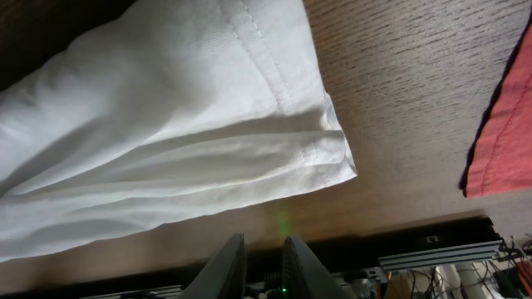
quick one: wrist camera frame, up or down for the fingers to point at the white cloth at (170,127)
Up
How far is the red garment at (499,173) in front of your fingers, counting only the gripper's forward direction?
8.1 centimetres
Compute the distance along the gripper's forward axis from the finger tips to the white cloth.
5.1 centimetres
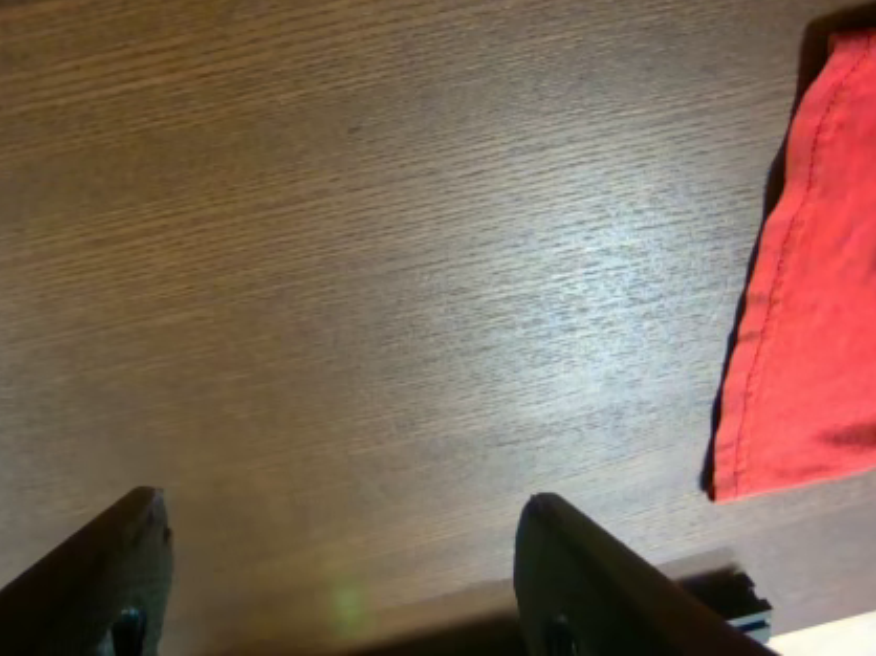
How far is the red garment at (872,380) in front of your fingers, counting only the gripper's forward direction?
16.7 centimetres
